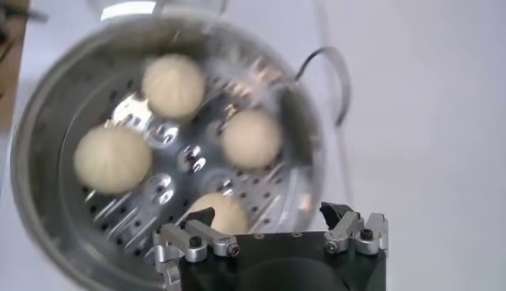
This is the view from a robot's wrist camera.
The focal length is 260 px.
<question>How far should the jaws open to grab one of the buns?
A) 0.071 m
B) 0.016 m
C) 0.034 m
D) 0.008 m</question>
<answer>A</answer>
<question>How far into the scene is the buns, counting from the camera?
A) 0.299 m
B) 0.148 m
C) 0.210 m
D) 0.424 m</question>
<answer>A</answer>
